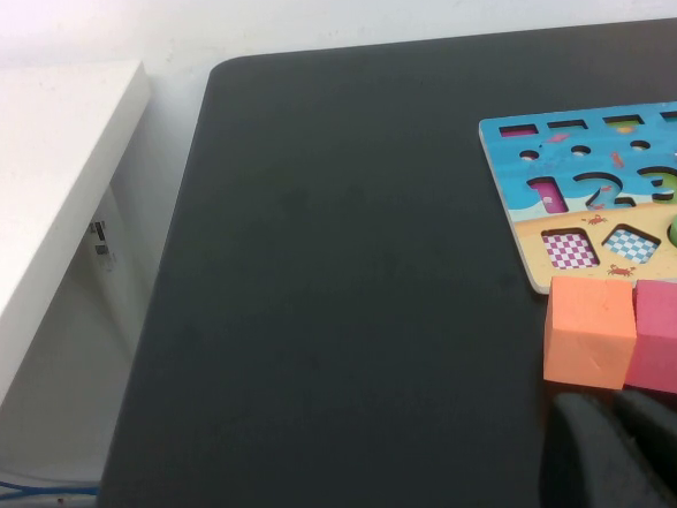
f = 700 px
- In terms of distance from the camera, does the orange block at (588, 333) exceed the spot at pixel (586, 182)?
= no
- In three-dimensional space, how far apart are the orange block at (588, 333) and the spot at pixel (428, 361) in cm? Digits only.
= 7.5
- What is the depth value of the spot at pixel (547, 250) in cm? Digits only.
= 39.1
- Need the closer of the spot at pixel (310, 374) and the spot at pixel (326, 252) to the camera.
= spot at pixel (310, 374)
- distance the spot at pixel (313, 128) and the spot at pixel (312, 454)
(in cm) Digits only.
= 29.7
